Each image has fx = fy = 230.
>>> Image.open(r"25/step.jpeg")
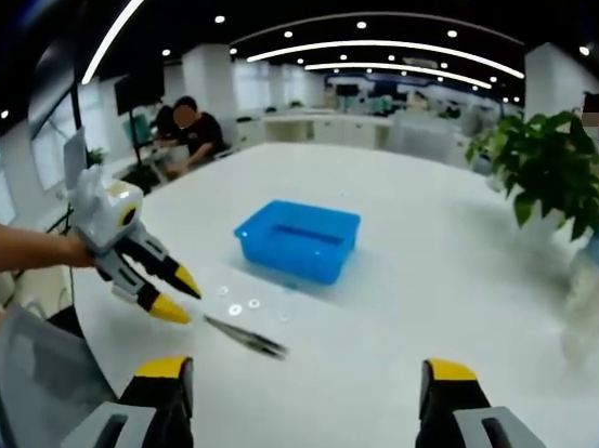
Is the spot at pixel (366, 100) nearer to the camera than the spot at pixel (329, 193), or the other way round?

the spot at pixel (329, 193)

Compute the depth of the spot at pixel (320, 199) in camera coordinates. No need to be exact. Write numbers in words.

twenty-one inches

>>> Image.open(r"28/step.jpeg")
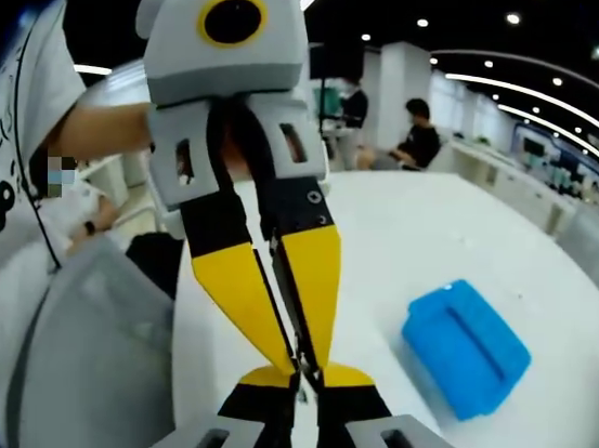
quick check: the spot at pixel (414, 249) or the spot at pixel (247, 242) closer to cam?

the spot at pixel (247, 242)

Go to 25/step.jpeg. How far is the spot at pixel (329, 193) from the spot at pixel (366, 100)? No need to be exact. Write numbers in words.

two hundred three inches

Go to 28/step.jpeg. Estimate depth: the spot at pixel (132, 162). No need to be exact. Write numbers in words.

one hundred fourteen inches

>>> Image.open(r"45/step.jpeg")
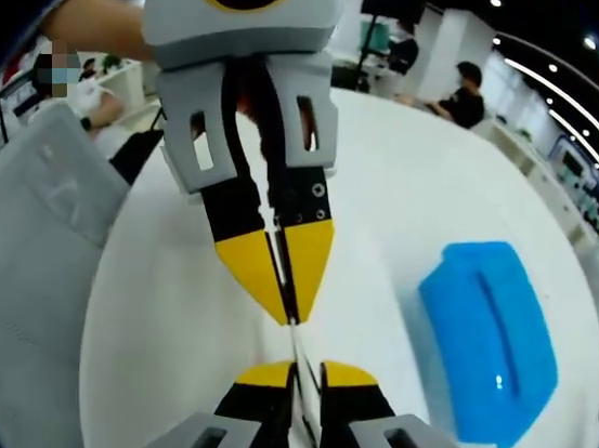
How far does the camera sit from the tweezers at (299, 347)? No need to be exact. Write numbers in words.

five inches

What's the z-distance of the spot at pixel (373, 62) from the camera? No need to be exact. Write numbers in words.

seventy-one inches

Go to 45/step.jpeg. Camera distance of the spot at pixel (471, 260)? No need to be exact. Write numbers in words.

seven inches

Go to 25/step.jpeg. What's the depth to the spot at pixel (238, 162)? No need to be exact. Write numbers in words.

thirty-six inches

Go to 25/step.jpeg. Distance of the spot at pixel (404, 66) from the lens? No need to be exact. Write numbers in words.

one hundred sixty-four inches

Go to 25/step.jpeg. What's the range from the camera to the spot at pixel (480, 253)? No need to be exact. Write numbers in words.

thirteen inches

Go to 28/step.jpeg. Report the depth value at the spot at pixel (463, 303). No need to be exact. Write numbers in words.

ten inches

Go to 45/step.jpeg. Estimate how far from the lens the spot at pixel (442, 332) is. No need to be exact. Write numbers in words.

five inches

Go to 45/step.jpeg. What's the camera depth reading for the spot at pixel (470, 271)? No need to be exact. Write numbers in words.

seven inches

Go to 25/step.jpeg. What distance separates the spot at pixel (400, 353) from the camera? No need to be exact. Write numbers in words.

eight inches

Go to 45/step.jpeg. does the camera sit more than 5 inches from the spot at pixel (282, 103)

no

